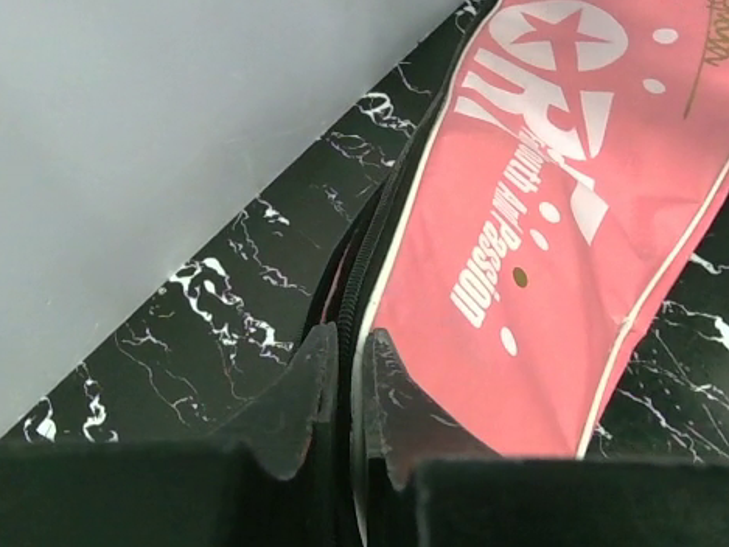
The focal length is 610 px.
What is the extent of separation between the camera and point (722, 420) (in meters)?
0.360

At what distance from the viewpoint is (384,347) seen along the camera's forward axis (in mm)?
133

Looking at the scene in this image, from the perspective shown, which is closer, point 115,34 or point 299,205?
point 115,34

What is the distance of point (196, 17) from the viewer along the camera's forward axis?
1.238 ft

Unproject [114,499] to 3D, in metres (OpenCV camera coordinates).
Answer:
(-0.015, 0.013, 0.036)

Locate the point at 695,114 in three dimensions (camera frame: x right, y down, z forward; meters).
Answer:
(0.240, -0.115, 0.437)

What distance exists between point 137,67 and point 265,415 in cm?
33.7

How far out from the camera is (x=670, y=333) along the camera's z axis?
1.275ft

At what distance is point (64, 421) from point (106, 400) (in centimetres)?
3.7

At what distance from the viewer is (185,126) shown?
0.421 m

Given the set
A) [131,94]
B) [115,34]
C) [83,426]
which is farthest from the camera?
[83,426]

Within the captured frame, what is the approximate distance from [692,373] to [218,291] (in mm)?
340

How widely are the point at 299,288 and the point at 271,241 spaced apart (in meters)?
0.051

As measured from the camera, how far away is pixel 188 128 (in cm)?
42.3

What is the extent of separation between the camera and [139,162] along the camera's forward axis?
0.410 metres

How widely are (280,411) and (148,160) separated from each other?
0.364 metres

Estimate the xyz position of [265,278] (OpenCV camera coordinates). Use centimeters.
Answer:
(-7.8, 0.4, 47.7)

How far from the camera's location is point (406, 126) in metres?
0.512

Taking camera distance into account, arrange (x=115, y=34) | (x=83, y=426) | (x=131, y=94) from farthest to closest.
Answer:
(x=83, y=426) → (x=131, y=94) → (x=115, y=34)

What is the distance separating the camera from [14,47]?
0.312m

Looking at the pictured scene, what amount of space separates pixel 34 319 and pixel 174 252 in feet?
0.372

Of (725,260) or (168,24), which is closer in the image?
(168,24)

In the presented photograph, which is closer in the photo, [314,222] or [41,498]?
[41,498]
